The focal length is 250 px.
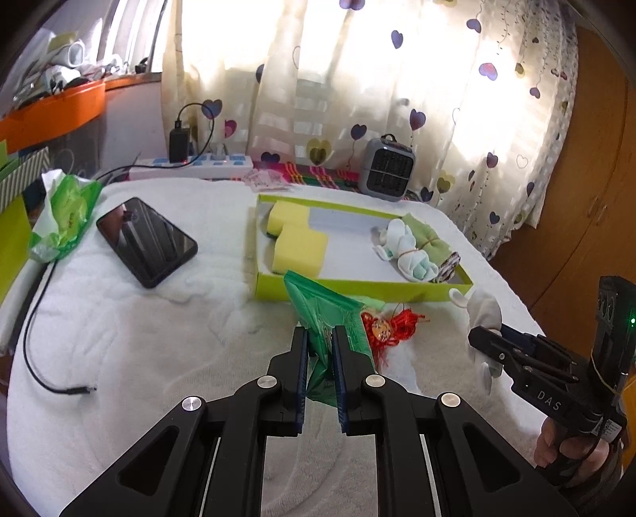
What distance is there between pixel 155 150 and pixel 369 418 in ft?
1.992

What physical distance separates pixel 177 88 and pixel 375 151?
43.8 centimetres

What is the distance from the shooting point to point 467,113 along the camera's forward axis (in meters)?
0.537

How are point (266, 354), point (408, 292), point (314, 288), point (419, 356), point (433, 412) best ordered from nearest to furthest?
point (433, 412)
point (314, 288)
point (266, 354)
point (419, 356)
point (408, 292)

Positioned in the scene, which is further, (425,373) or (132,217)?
(132,217)

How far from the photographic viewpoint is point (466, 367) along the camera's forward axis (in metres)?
0.220

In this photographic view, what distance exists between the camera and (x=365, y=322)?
0.212 m

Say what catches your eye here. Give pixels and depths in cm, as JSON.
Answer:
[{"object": "green tea packet", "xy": [322, 310], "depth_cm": 13.2}]

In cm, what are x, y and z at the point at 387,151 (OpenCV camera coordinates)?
(14.6, -24.6, 45.2)

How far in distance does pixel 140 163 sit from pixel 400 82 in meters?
0.620

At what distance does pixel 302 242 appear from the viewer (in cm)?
25.0

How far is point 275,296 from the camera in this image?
221 mm

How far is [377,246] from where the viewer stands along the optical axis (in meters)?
0.325

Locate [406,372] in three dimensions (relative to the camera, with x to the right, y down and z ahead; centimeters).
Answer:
(7.4, 8.6, 18.3)

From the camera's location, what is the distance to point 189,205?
0.307m

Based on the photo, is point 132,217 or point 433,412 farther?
point 132,217

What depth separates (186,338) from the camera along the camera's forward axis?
176mm

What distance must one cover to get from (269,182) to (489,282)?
438 millimetres
